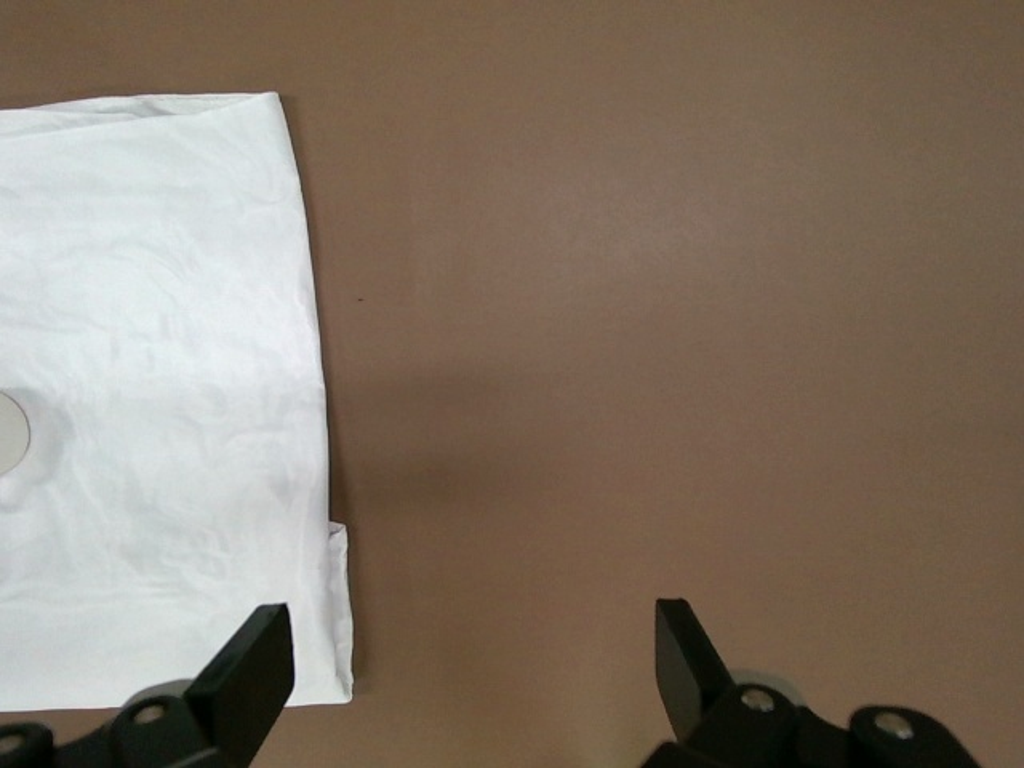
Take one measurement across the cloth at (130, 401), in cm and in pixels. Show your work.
Real size ≈ 30.4 cm
Endpoints: (19, 404), (323, 397)
Size in the image = sqrt((323 - 19)^2 + (404 - 397)^2) = 304 px
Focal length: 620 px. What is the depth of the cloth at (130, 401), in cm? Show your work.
Distance from the camera = focal length * real size / size in the image = 620 * 30.4 / 304 = 62.0 cm
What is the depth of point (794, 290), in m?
0.576
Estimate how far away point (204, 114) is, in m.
0.559
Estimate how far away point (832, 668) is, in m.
0.631
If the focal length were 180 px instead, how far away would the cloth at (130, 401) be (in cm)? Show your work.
Distance from the camera = focal length * real size / size in the image = 180 * 30.4 / 304 = 18.0 cm
